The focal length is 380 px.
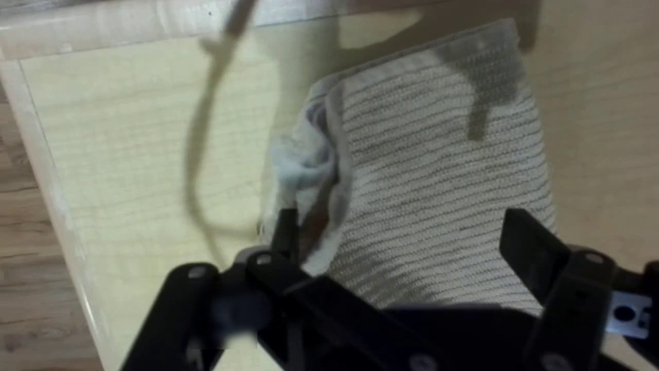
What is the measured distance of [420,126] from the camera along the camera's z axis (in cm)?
20.1

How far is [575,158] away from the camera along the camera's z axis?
0.693 ft

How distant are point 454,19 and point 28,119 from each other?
0.816 feet

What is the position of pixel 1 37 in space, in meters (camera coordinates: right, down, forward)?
(-0.183, -0.083, 0.210)

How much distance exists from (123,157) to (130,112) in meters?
0.028

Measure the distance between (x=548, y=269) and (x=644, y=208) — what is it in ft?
0.479

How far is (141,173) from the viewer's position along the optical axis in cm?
23.0

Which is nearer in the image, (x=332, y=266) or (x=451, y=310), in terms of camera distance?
(x=451, y=310)

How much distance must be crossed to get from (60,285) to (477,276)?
1421mm

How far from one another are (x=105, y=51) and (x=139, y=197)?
0.280ft

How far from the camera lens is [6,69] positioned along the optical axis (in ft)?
0.707

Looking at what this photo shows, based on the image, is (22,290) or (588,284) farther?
(22,290)

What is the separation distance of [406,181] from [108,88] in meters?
0.176

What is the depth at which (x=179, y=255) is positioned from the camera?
0.246m

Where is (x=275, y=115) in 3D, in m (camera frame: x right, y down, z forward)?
(-0.032, -0.041, 0.214)

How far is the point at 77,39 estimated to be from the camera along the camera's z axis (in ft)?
0.683

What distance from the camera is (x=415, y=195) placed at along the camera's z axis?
210mm

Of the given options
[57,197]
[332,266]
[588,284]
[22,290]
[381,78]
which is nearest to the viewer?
[588,284]

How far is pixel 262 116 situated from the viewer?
0.705 ft

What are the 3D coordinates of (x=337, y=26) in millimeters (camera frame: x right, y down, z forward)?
(3, -85, 199)

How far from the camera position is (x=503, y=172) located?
0.206 meters

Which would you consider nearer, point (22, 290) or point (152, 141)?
point (152, 141)

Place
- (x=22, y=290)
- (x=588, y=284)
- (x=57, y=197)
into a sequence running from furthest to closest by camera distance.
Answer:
1. (x=22, y=290)
2. (x=57, y=197)
3. (x=588, y=284)
